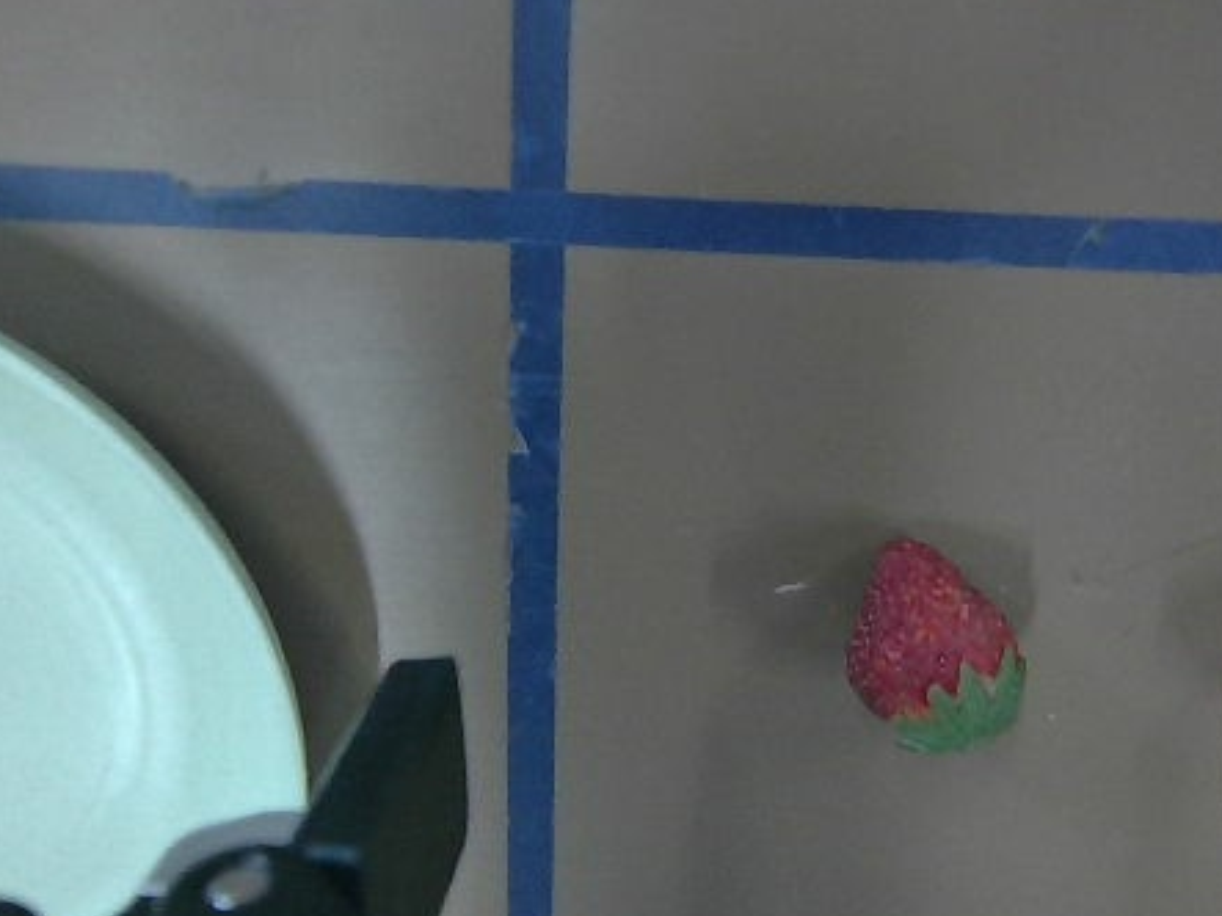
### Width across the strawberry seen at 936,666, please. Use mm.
That'd be about 34 mm.

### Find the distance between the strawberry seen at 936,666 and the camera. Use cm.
It's about 23.1 cm away.

